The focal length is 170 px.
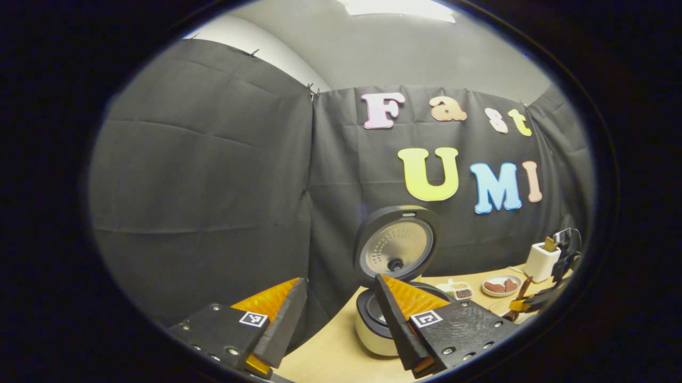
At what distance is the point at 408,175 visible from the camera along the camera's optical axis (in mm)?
857

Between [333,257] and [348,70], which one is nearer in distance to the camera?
[333,257]

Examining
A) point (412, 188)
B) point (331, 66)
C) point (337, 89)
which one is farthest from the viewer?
point (337, 89)

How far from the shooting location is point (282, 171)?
852mm

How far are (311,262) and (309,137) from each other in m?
0.904

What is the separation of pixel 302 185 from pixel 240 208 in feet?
1.397

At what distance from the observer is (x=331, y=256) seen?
924 mm

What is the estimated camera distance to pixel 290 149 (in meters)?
0.917

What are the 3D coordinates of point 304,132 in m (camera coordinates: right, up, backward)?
(-0.236, 0.454, -1.015)

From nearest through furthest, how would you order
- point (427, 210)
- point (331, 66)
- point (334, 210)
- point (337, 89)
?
point (427, 210)
point (334, 210)
point (331, 66)
point (337, 89)

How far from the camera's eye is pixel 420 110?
91.4cm

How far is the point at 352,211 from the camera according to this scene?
91.3 centimetres

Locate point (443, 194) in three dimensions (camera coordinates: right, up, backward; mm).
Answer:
(537, -6, -777)

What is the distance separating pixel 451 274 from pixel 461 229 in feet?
1.023

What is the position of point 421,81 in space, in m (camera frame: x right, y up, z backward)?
(1.404, 2.241, -2.108)

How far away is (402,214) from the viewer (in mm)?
370

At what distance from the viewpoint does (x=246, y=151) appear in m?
0.662

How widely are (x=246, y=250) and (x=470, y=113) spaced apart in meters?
1.593

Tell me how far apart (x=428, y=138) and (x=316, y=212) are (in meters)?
0.835

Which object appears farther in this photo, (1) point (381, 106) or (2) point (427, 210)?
(1) point (381, 106)

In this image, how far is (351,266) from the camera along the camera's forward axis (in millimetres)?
891

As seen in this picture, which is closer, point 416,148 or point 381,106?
point 416,148

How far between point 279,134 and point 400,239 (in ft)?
2.756
